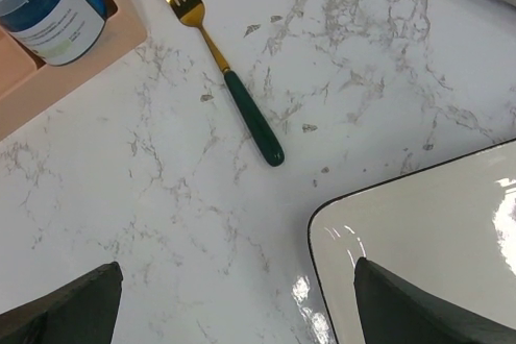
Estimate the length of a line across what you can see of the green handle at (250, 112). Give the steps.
Actual size: about 8.2 cm
Edge pixels: (228, 70), (278, 164)
Size in the image = sqrt((278 - 228)^2 + (164 - 70)^2) = 106 px
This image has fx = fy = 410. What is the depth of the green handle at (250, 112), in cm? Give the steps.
Depth = focal length * actual size / size in the image = 410 * 8.2 / 106 = 31.7 cm
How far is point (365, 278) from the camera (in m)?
0.135
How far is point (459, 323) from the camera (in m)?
0.086
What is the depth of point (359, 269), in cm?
14.3
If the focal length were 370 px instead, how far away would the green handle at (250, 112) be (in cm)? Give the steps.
Depth = focal length * actual size / size in the image = 370 * 8.2 / 106 = 28.6 cm
